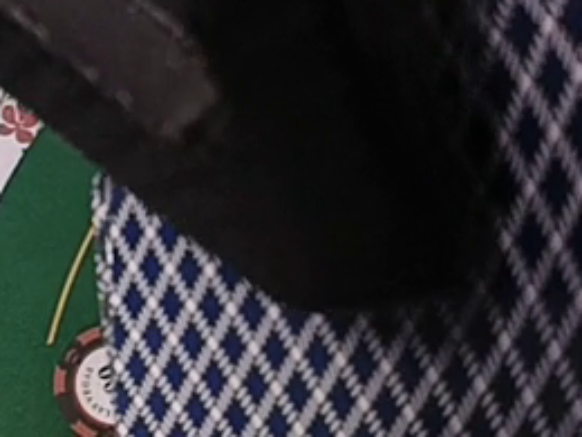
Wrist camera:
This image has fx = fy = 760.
the surface at (x=310, y=285) camera range - 5cm.
range the surface at (x=21, y=182) to the surface at (x=25, y=366) - 6cm.
the surface at (x=21, y=182) distance from lens - 26cm.
shallower of the surface at (x=148, y=149) and the surface at (x=34, y=144) - The surface at (x=148, y=149).
the surface at (x=68, y=254) depth value - 26cm.
distance from camera to the surface at (x=32, y=373) - 24cm.
the surface at (x=25, y=366) camera depth - 24cm.
